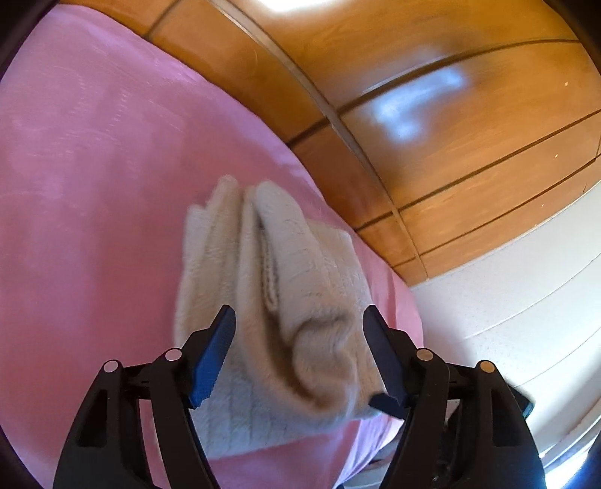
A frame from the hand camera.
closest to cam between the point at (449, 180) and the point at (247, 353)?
The point at (247, 353) is the nearer one.
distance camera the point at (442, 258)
I'd estimate 98.8 cm.
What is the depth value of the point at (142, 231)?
The point at (142, 231) sits about 14.8 cm away.
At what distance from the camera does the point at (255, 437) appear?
Estimated at 13.2 cm.
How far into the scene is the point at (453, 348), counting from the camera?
I'd say 96.9 cm.
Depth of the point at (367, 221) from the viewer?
I'd say 70.6 cm.
